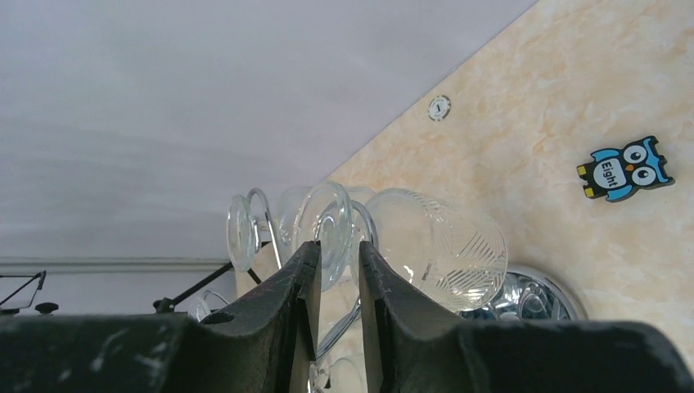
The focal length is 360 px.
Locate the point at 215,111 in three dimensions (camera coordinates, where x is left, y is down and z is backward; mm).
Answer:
(193, -128, -518)

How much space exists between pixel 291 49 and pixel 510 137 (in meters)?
0.303

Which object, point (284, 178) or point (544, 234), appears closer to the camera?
point (544, 234)

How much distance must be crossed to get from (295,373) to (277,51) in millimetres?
430

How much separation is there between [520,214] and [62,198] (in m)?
0.740

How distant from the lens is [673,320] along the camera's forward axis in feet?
1.050

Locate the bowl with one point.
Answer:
(445, 250)

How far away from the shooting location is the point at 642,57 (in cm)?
36.0

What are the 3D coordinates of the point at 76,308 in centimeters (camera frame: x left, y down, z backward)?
(62.6, 25.3, -80.8)

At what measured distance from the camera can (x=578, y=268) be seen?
0.381 meters

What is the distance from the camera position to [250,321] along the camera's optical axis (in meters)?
0.070

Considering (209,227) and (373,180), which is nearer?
(373,180)

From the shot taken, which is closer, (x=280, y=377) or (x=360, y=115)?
(x=280, y=377)

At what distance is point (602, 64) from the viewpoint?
387 mm

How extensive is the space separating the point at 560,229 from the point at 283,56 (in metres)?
0.395

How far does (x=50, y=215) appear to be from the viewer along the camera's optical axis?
0.655 meters

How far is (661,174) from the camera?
32.4 cm

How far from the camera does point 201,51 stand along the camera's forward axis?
42.2cm
